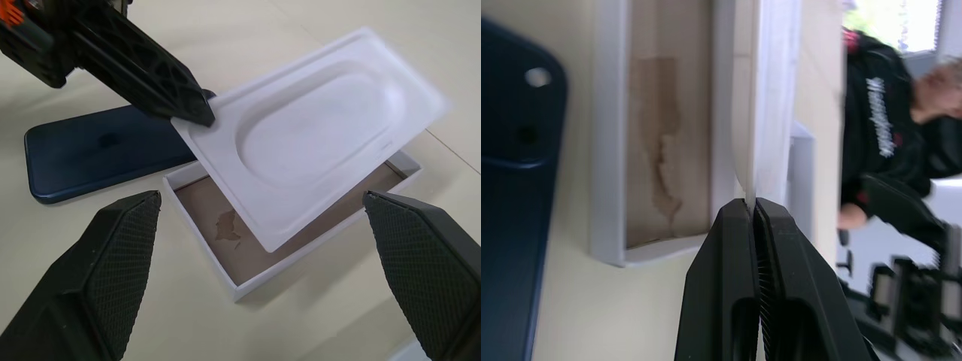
Let me know the depth of the box near (300, 248).
=> 17.2 cm
Let me know the depth of point (347, 123).
=> 18.2 cm
Let me know the depth of point (14, 135).
=> 23.9 cm
